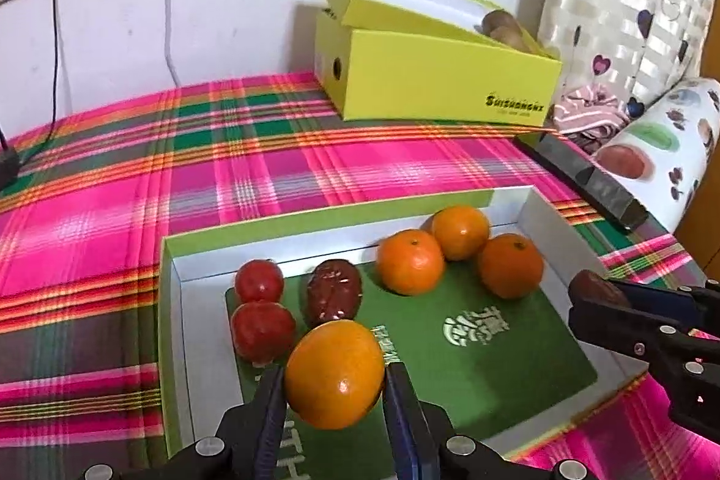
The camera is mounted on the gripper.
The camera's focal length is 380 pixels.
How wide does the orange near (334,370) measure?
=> 29 mm
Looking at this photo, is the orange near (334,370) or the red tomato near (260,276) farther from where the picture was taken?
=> The red tomato
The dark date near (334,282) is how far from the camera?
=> 185 mm
